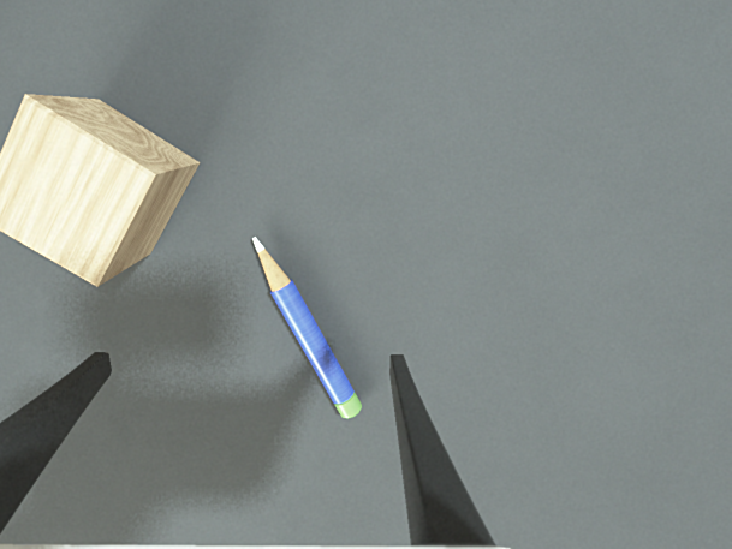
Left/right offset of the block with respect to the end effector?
Approximately 2.2 inches left.

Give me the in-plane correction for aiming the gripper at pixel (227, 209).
Translate 0.8 inches left and 1.2 inches up.

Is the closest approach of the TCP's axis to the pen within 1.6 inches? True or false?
true

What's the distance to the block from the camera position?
6.4 inches or so.

